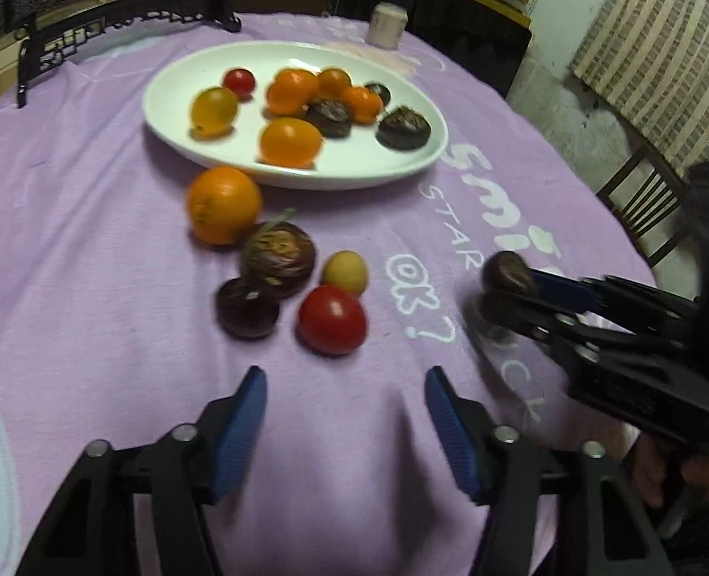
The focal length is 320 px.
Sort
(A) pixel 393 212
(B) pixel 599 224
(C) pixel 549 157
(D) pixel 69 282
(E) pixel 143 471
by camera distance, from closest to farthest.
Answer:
(E) pixel 143 471, (D) pixel 69 282, (A) pixel 393 212, (B) pixel 599 224, (C) pixel 549 157

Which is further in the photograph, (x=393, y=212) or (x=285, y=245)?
(x=393, y=212)

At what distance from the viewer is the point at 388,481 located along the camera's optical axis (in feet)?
0.394

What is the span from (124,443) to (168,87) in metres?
0.264

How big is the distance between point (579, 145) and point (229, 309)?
65.27 inches

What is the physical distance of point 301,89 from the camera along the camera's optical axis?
0.210 metres

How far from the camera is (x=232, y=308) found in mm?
126

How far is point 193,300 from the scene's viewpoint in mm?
141

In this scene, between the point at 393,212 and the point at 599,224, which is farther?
the point at 599,224

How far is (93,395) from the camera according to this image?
0.100m

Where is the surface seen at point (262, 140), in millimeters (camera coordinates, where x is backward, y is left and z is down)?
(-176, 56, -91)

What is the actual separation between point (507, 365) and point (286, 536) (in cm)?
14.9

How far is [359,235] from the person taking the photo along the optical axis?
0.193 m

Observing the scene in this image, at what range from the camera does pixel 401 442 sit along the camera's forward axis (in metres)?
0.132

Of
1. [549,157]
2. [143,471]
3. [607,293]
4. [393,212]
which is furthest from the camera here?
[549,157]

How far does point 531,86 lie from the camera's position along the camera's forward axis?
1.234 meters

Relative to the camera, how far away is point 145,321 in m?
0.128

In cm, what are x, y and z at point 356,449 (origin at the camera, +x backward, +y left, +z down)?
(-12.5, -0.1, 7.0)

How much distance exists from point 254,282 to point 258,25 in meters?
0.565

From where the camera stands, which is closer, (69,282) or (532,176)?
(69,282)

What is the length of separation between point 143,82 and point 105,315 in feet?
0.941

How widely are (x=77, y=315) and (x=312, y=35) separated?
554mm

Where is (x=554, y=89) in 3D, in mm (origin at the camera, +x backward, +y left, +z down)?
(-1129, -1006, -984)
